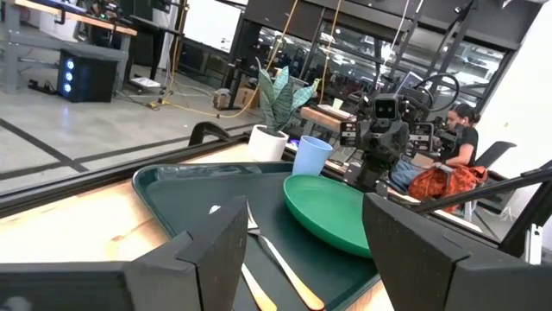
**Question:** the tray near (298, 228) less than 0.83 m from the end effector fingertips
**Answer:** Yes

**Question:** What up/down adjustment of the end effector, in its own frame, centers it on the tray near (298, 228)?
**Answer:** Down 0.216 m

